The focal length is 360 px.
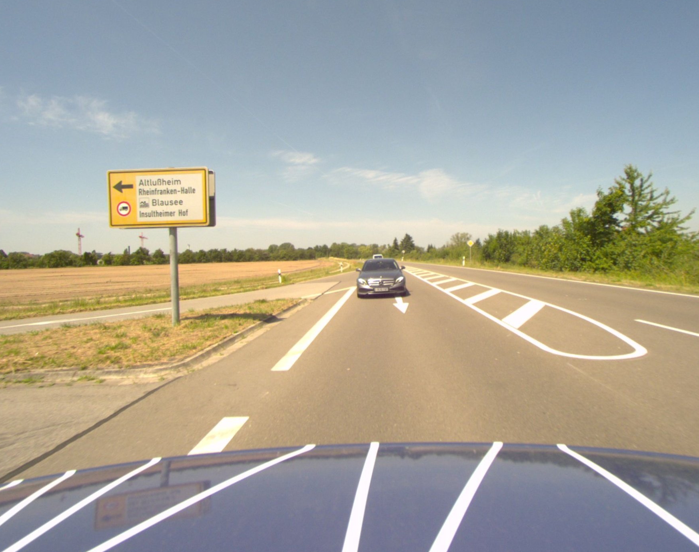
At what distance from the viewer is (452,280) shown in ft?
67.0

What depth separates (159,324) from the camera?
9.99 m

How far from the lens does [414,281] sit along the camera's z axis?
21.9m

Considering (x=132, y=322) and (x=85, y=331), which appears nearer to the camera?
(x=85, y=331)

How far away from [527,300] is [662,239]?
15541 mm

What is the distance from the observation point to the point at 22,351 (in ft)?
24.6

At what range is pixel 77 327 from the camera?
11154mm

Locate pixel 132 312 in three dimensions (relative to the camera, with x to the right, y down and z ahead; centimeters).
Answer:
(-807, 136, 1436)

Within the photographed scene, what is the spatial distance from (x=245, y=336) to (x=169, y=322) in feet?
10.9

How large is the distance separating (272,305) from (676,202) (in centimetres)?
2424

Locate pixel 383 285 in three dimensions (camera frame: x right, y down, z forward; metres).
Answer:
(1.29, 0.34, 13.11)

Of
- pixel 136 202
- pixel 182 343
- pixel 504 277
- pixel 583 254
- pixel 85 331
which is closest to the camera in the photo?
pixel 182 343

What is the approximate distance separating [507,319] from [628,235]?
19521 mm

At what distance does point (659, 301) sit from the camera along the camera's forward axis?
9919mm

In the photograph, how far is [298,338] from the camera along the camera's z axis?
7896 mm

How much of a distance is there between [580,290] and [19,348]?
16.1 metres

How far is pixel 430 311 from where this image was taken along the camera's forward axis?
10.5m

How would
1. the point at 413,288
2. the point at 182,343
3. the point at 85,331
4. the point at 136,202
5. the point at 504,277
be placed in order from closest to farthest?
the point at 182,343
the point at 136,202
the point at 85,331
the point at 413,288
the point at 504,277

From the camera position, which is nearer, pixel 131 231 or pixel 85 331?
pixel 131 231

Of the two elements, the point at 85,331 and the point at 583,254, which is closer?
the point at 85,331

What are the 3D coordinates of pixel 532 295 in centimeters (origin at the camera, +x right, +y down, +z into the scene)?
(662, 69, 1268)

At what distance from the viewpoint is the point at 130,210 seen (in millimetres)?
8164

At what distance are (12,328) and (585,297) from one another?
58.9ft
